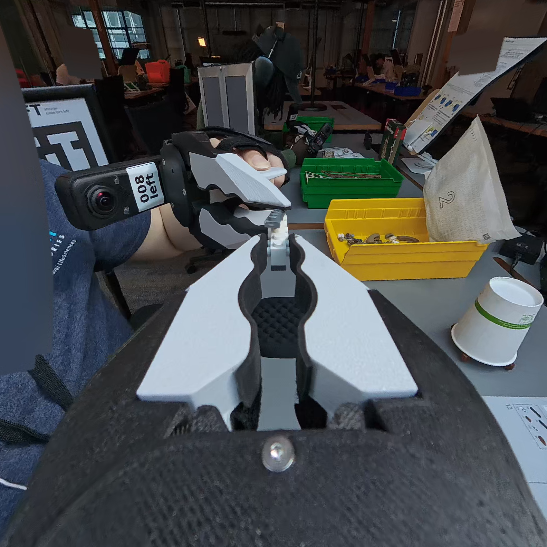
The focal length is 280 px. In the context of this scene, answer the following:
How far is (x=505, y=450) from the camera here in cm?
5.4

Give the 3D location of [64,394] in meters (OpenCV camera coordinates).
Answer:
(-0.195, 0.111, 0.275)

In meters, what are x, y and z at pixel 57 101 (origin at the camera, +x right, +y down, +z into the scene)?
(-0.460, -0.374, 0.592)

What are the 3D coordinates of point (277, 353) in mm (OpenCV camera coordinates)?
(9, 123, 451)

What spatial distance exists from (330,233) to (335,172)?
0.34m

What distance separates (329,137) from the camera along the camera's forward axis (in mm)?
1533

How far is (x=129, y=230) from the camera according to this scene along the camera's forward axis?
407 mm

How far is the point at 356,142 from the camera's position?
1.54 meters

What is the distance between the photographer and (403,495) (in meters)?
0.05

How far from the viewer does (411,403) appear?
0.206ft

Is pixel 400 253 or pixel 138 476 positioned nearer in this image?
pixel 138 476

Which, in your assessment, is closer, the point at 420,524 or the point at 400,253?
the point at 420,524

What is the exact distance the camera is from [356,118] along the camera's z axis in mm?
1862

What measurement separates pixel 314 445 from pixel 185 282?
5.841 feet

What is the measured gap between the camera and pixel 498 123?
2.03 metres

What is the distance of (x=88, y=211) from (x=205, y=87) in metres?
0.68

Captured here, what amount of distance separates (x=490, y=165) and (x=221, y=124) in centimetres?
62.3

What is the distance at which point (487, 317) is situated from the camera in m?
0.39

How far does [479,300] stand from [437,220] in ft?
0.91

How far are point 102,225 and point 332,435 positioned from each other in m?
0.24
